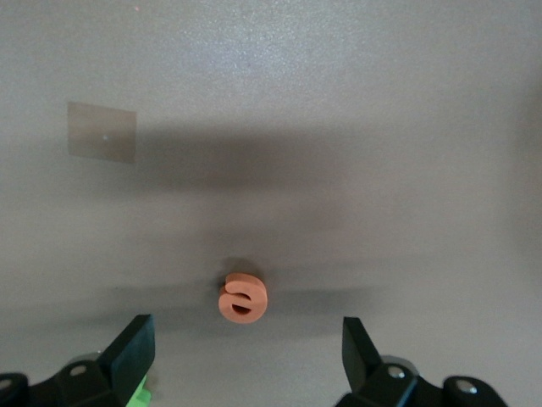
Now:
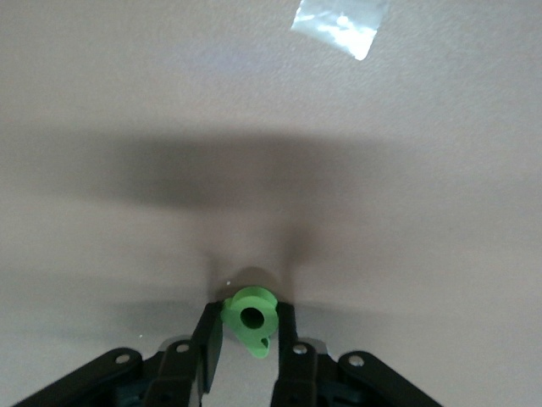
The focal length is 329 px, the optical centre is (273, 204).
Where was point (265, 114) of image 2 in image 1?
[75, 220]
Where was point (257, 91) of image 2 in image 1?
[62, 206]
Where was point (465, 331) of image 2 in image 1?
[303, 343]
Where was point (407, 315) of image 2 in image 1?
[252, 342]
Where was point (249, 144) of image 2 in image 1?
[72, 246]
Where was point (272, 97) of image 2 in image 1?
[75, 207]
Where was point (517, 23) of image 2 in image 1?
[242, 111]
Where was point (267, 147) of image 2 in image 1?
[87, 245]
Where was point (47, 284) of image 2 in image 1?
out of view
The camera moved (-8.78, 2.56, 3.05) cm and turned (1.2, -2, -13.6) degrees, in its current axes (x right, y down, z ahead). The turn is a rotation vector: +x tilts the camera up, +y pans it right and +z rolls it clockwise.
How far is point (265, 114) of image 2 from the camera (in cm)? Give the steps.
In image 1: (75, 220)
Lens distortion: small
Corrected for the turn = (75, 220) rotated by (-1.2, 2, 13.6) degrees = (91, 182)
Shift in x = 91 - 265 = -174 px
Pixels from centre = 91 - 273 = -182 px
Depth = (focal length × move right - pixels from centre × move ahead) / shift = (329 × (-8.78) - (-182) × 3.05) / (-174) = (-2888.62 - (-555.1)) / (-174) = -2333.52 / (-174) = 13.4 cm
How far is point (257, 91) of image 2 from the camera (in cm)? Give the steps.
In image 1: (62, 206)
Lens distortion: small
Corrected for the turn = (62, 206) rotated by (-1.2, 2, 13.6) degrees = (82, 165)
Shift in x = 82 - 257 = -175 px
Pixels from centre = 82 - 273 = -191 px
Depth = (focal length × move right - pixels from centre × move ahead) / shift = (329 × (-8.78) - (-191) × 3.05) / (-175) = (-2888.62 - (-582.55)) / (-175) = -2306.07 / (-175) = 13.2 cm
